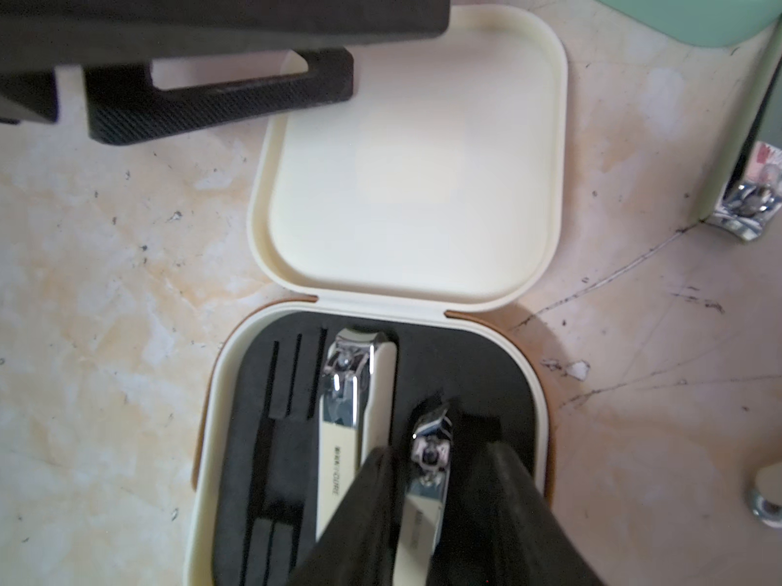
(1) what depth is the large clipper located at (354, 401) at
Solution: 10.0 cm
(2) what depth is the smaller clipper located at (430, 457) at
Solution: 9.9 cm
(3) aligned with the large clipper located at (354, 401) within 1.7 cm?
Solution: no
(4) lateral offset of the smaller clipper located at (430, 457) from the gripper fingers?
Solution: left 0.1 cm
